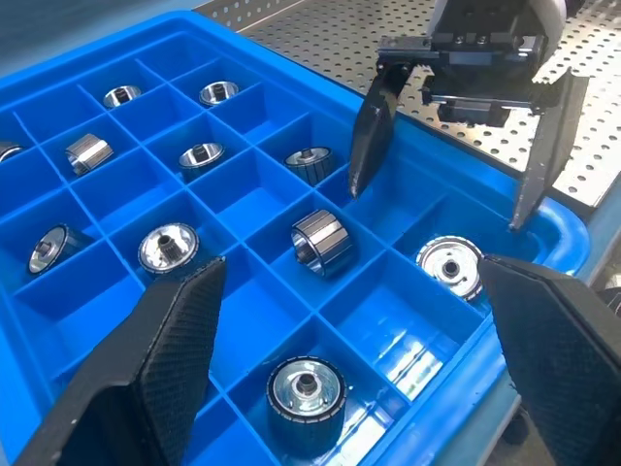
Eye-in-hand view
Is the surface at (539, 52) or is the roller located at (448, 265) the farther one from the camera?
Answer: roller located at (448, 265)
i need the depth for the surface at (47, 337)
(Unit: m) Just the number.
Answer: 0.189
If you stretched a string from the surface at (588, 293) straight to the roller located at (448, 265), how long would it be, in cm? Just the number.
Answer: 13.9
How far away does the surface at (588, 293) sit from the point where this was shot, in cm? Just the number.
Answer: 7.1
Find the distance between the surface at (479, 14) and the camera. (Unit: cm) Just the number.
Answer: 17.1
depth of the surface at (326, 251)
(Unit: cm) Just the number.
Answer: 20.7
